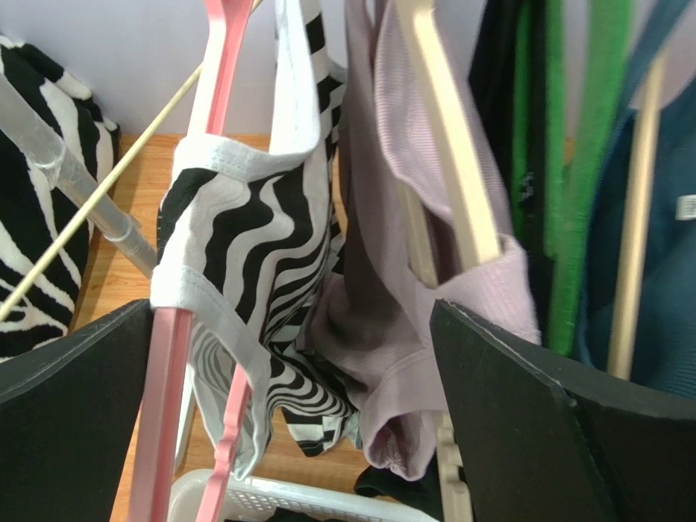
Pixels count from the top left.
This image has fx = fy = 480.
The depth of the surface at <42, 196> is 0.530 m.
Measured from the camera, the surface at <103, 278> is 0.638 m away.
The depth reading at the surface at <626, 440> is 0.067 m.
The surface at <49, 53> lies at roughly 0.596 m from the camera.
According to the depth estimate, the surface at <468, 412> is 0.124 m from the camera.
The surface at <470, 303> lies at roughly 0.143 m from the camera.
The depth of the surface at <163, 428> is 0.138 m.
